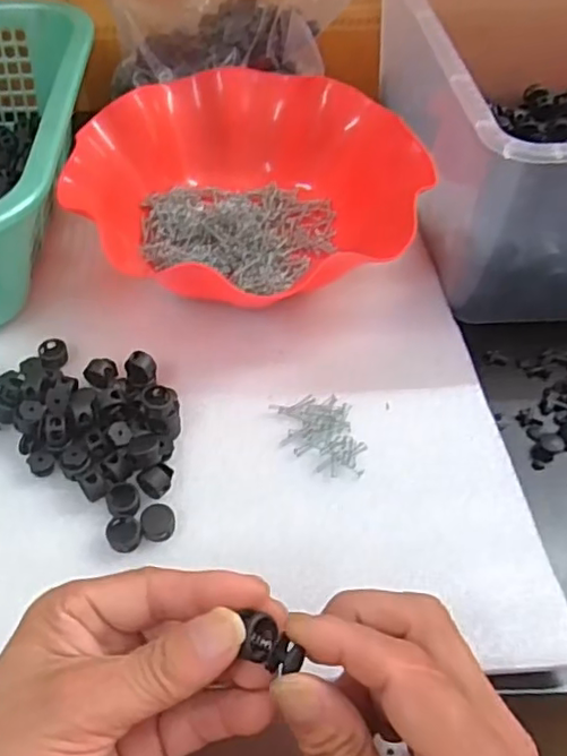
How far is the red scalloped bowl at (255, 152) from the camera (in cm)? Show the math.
Opposite edges: (58, 176), (417, 216)
True span ≈ 24.8 cm
Span in the image = √((417 - 58)² + (216 - 176)²) = 361 px
Focal length ≈ 660 px
Depth = focal length × true span / span in the image = 660 × 24.8 / 361 = 45.3 cm
